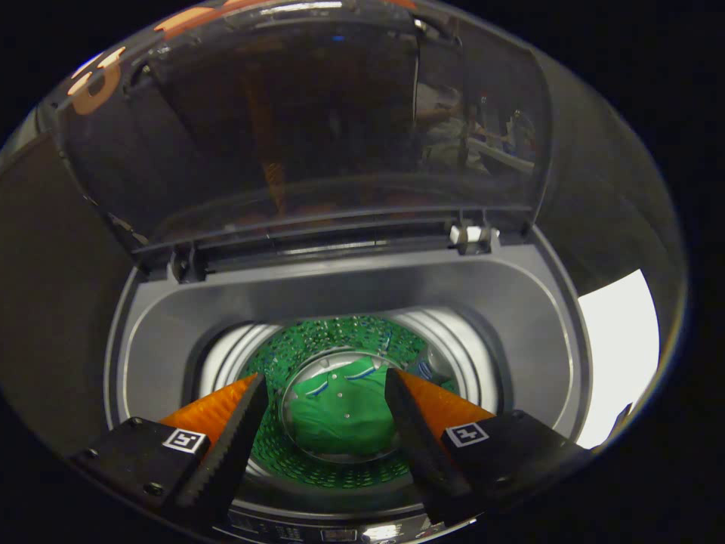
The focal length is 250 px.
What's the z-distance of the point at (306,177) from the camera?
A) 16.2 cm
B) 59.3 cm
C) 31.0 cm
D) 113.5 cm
A
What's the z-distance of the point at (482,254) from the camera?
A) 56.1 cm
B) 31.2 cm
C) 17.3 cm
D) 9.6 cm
C
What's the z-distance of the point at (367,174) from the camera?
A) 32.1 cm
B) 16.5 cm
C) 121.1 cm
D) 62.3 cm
B
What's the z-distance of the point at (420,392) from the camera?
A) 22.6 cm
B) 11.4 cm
B
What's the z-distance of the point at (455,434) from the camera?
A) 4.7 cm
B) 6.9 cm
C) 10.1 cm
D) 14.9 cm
B
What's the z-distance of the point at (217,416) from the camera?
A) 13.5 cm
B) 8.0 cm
B
